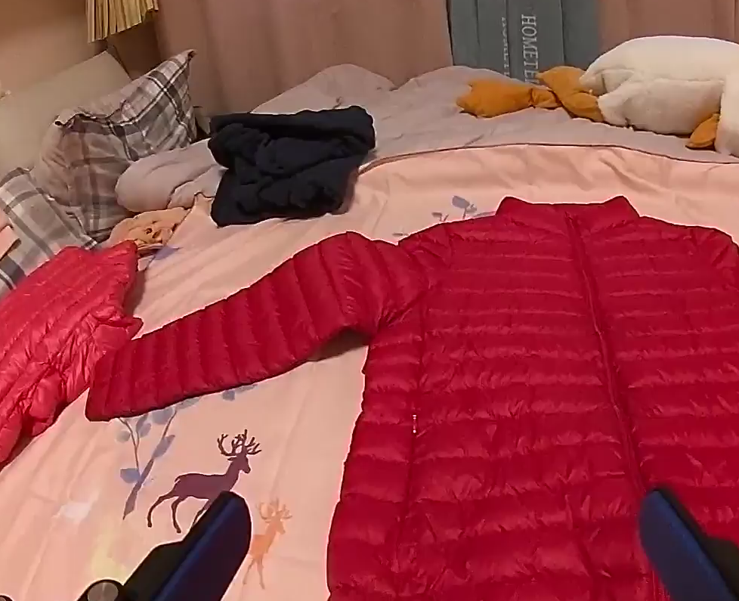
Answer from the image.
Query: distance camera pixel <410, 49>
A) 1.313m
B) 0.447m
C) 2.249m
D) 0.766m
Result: A)
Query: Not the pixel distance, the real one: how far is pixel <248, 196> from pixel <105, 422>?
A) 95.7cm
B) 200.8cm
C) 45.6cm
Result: C)
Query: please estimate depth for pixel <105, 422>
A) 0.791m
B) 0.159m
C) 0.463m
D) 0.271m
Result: C)
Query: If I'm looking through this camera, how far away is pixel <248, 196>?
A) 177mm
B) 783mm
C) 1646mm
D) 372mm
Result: B)
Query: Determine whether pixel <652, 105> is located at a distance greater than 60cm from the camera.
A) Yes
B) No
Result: A)
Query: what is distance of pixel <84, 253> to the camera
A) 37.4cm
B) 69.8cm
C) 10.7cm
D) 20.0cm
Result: B)
